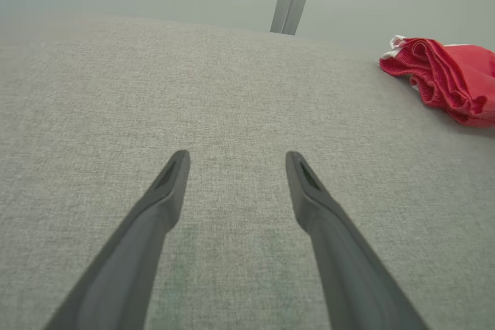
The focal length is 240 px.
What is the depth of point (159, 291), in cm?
11.7
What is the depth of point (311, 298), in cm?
12.4
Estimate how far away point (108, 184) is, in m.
0.148
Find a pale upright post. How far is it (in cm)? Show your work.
Pixel: (290, 4)
Edges: (277, 1), (303, 8)
Size in pixels = sqrt((303 - 277)**2 + (8 - 1)**2) = 27 px
Physical size ~ 7.6 cm
Distance = focal length * physical size / size in pixels = 240 * 7.6 / 27 = 67.6 cm
